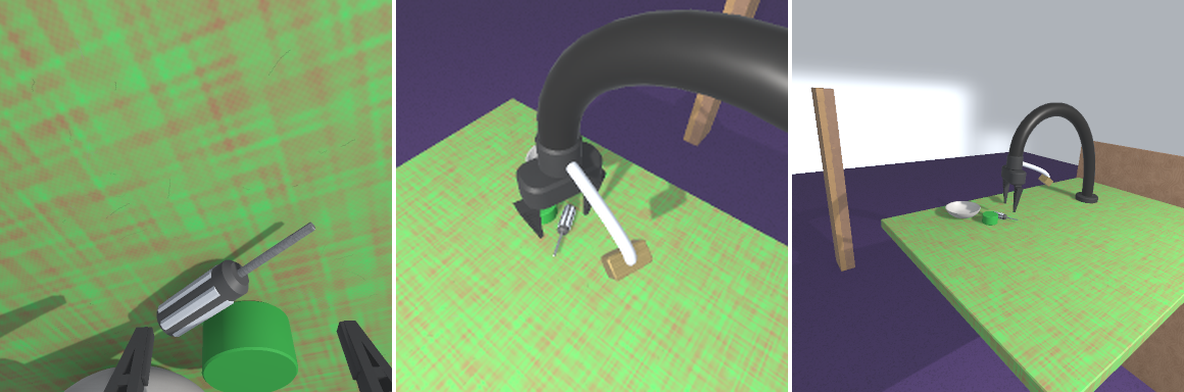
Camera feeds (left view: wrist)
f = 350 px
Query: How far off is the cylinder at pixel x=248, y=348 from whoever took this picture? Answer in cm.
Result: 16.8 cm.
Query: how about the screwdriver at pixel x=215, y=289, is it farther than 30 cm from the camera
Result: No.
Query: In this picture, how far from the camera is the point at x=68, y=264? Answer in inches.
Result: 7.0 in.
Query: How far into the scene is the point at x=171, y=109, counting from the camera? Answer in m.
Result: 0.125 m.
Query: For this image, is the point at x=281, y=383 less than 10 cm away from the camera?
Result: No.
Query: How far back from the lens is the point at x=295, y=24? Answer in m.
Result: 0.106 m.
